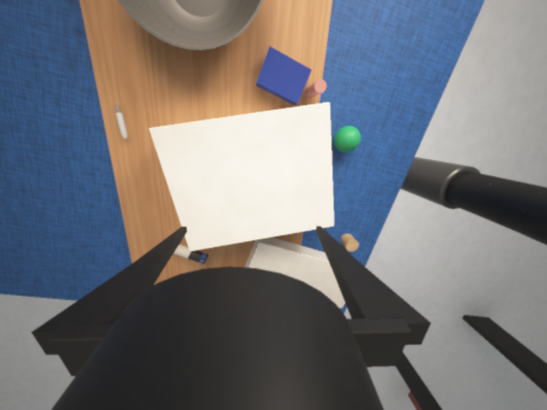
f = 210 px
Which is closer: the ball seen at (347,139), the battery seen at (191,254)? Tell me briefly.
The ball, it seems.

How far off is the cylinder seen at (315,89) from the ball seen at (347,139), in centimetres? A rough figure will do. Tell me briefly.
Around 9 cm, point to point.

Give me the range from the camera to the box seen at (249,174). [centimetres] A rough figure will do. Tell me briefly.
Approximately 29 cm.

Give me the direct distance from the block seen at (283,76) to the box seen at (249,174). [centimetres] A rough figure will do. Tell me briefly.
It's about 16 cm.

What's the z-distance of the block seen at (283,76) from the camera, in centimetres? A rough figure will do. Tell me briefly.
Roughly 31 cm.

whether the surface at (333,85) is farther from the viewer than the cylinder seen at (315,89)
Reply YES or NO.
YES

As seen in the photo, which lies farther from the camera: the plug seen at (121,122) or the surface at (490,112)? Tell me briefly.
It's the surface at (490,112).

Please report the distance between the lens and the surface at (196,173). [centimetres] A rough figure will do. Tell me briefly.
Maybe 28 cm.

